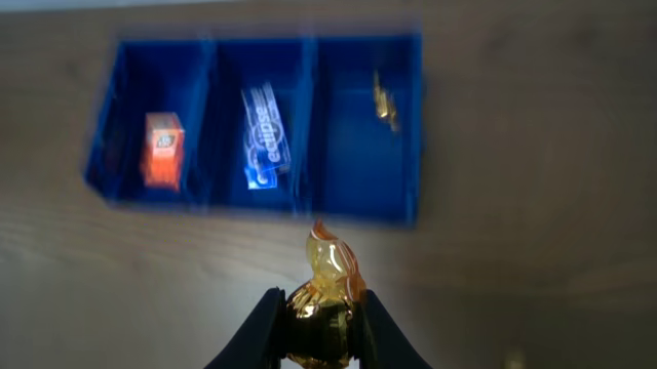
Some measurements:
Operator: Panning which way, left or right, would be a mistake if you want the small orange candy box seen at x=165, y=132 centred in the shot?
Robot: Right
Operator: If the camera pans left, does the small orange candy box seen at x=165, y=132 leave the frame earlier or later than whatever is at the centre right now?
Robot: Later
